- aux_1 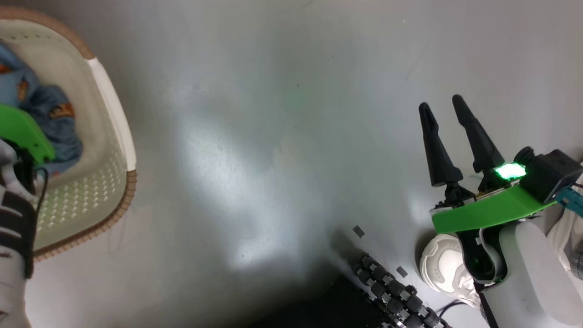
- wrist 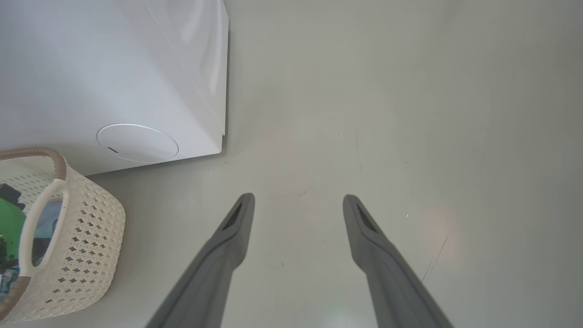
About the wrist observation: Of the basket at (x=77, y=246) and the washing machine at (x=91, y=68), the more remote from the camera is the basket.
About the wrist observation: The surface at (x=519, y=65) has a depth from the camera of 359 millimeters.
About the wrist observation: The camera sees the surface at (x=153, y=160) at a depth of 350 millimeters.
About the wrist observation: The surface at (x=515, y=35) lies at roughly 391 millimeters from the camera.
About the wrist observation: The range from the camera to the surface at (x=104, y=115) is 255 millimeters.
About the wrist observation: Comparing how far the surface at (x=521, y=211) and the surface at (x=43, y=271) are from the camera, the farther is the surface at (x=521, y=211).
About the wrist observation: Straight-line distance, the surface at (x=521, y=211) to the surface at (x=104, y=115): 513 millimeters.
